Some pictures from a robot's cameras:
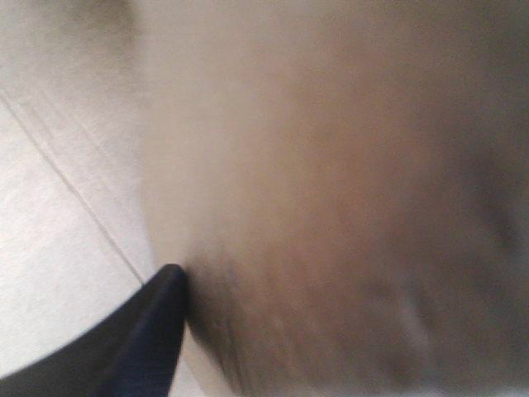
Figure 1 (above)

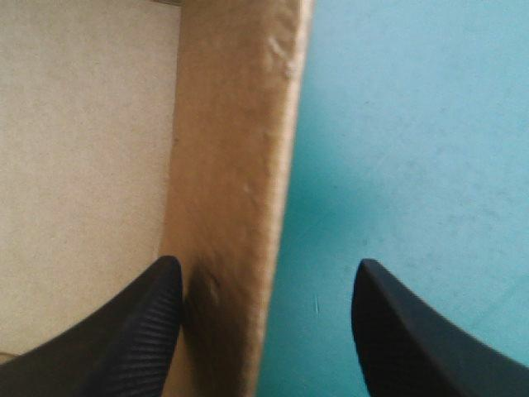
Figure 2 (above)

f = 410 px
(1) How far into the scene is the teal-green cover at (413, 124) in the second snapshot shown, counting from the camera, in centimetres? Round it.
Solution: 18 centimeters
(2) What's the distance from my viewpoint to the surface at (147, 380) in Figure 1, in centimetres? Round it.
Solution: 8 centimeters
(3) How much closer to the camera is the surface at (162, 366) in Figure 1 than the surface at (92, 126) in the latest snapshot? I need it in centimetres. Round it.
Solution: 9 centimeters
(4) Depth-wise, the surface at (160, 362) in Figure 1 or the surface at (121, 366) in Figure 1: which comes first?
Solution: the surface at (121, 366) in Figure 1
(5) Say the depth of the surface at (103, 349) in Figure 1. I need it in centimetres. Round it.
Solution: 7 centimeters
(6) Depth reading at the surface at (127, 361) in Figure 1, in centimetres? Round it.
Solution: 7 centimeters
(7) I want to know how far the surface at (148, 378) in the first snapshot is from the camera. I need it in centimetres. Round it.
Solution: 8 centimeters
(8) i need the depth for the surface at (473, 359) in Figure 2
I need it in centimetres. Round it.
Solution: 7 centimeters
